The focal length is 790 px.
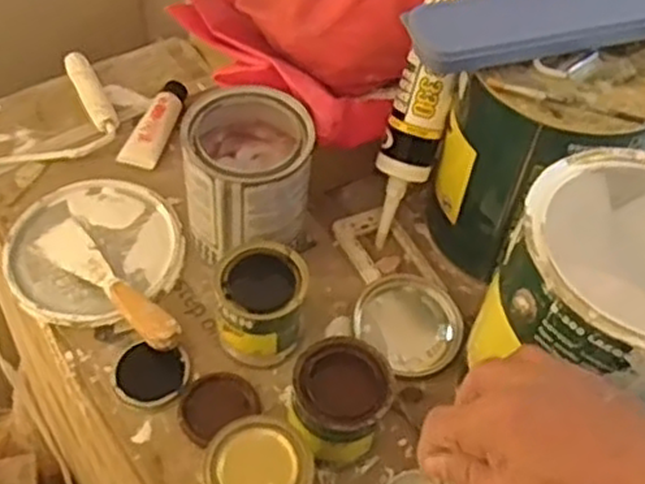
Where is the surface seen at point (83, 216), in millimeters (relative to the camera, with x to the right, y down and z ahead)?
(-217, -23, 717)

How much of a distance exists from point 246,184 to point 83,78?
12.02 inches

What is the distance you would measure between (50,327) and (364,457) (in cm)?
27.8

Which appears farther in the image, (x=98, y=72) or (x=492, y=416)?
(x=98, y=72)

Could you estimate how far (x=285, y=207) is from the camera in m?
0.66

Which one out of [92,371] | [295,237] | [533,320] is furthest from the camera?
[295,237]

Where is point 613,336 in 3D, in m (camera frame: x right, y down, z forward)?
(0.167, 0.054, 0.454)

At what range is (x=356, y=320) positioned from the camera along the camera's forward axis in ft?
2.17

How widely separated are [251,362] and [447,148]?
24.6cm

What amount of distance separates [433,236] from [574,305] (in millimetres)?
286

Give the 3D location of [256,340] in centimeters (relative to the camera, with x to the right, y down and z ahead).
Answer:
(-5.2, 7.8, 62.5)

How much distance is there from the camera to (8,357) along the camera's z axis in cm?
93.9

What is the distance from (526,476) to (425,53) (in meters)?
0.32

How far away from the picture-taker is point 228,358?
648mm

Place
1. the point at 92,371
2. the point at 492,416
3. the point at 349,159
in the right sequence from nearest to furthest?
the point at 492,416
the point at 92,371
the point at 349,159

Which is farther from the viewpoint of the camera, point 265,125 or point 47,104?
point 47,104

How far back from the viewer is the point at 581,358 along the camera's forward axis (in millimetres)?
478

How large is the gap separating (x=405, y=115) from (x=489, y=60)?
0.10 metres

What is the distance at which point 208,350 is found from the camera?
65.3 cm

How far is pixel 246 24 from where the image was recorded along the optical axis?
74.7cm

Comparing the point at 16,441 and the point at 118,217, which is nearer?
the point at 118,217

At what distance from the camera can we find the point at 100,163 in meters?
0.76

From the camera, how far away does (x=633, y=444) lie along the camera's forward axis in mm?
376
